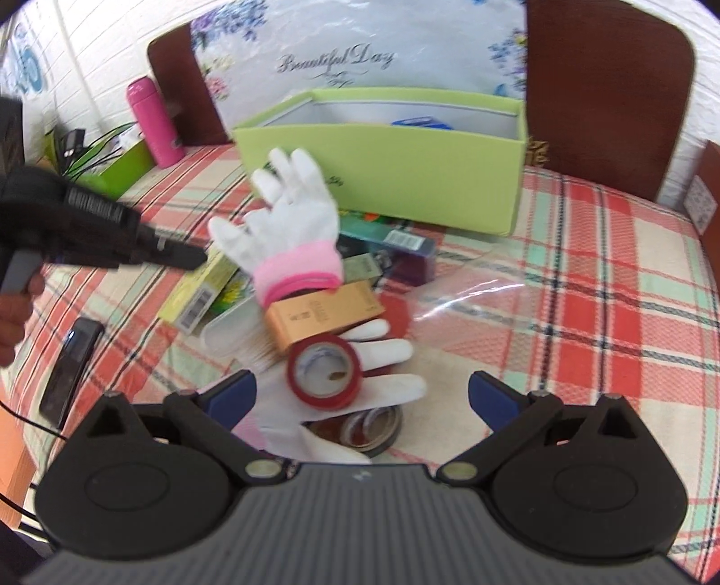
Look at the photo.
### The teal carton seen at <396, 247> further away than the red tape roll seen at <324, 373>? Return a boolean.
true

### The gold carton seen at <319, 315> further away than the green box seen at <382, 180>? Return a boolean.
false

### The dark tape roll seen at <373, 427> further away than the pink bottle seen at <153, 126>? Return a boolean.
false

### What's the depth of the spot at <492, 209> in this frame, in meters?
Depth: 0.254 m.

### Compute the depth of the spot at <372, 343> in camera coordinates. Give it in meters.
Around 0.232 m.

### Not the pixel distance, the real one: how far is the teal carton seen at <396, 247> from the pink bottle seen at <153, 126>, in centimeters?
Close to 55.5 cm.

